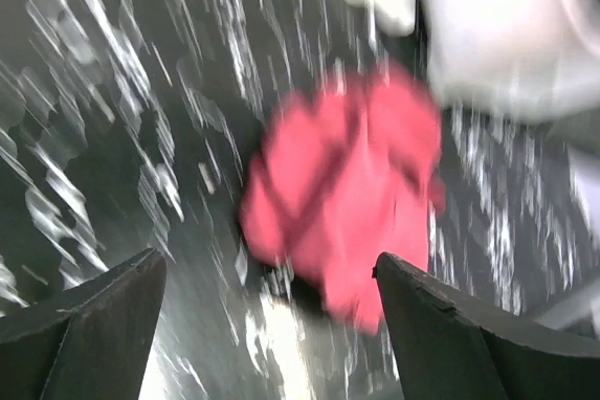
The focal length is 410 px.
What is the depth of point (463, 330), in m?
0.090
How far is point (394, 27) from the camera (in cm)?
48.5
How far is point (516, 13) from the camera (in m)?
0.401
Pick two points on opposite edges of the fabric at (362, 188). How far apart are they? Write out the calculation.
True span ~ 18.1 cm
Endpoints: (273, 121), (428, 238)
Span in pixels = sqrt((428 - 273)**2 + (238 - 121)**2) = 194 px
